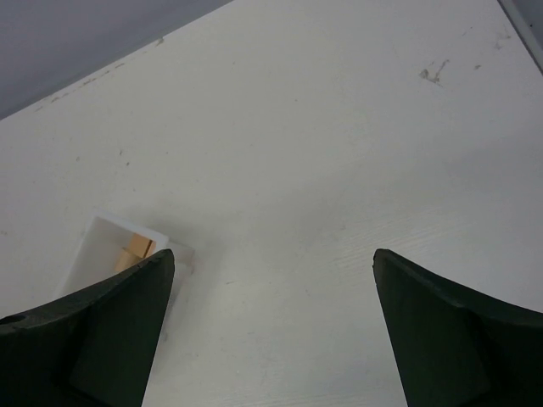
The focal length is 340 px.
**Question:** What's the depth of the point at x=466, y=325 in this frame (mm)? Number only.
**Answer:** 76

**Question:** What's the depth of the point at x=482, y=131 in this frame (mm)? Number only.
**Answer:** 348

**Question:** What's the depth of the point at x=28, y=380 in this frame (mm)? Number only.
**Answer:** 62

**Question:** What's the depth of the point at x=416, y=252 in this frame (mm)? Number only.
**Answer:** 345

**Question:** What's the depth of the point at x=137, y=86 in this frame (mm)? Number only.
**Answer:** 519

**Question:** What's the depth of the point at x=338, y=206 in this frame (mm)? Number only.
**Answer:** 382

